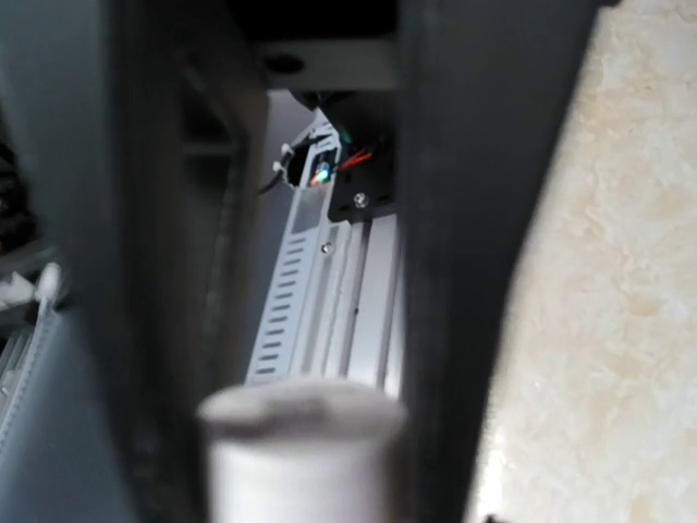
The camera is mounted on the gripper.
<question>Tell me the distance from the viewpoint to the surface at 82,385. [inches]</question>
<answer>About 20.6 inches.</answer>
<question>Say how far the surface at 627,201 is from the surface at 478,198. [inches]</question>
<answer>It's about 12.8 inches.</answer>
<question>Camera-to-surface at 86,190 range? [inches]</question>
<answer>Depth: 1.9 inches.</answer>
<question>Along the viewing direction, how far away is the surface at 478,198? [inches]</question>
<answer>About 1.8 inches.</answer>
